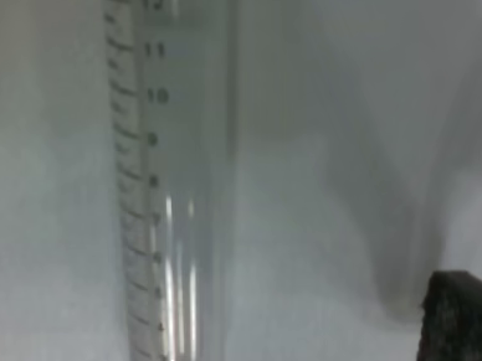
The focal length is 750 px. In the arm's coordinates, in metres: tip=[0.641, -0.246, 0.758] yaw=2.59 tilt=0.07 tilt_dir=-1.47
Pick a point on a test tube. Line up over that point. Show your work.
Test tube: pixel (167, 144)
Where the gripper would land: (165, 293)
Offset right in the image: about 0.000 m
Offset up in the image: about 0.027 m
Image right, in the arm's axes = (cos(yaw), sin(yaw)) = (cos(2.59), sin(2.59)) = (-0.852, 0.524)
Image up, in the arm's axes = (-sin(yaw), cos(yaw)) = (-0.524, -0.852)
Move = offset right * image right + offset up * image up = 0.000 * (-0.852, 0.524) + 0.027 * (-0.524, -0.852) = (-0.014, -0.023) m
Target = tip + move = (0.641, -0.246) + (-0.014, -0.023) = (0.627, -0.269) m
Length of the move = sqrt((-0.014)^2 + (-0.023)^2) = 0.027 m
Already lined up (within 0.02 m)? 0.027 >= 0.02, so no
